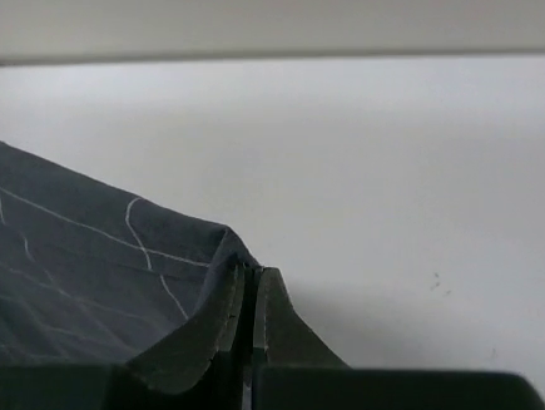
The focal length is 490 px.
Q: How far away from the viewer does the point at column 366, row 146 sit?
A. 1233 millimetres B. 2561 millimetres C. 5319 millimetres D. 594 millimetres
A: D
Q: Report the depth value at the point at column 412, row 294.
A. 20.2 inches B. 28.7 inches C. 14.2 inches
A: A
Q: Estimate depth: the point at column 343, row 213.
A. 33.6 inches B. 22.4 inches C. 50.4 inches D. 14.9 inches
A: B
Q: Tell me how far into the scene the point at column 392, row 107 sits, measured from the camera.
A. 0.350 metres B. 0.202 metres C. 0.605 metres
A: C
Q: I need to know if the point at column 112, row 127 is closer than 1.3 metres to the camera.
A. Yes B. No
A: A
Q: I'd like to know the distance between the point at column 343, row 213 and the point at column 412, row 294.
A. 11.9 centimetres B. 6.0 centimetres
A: A
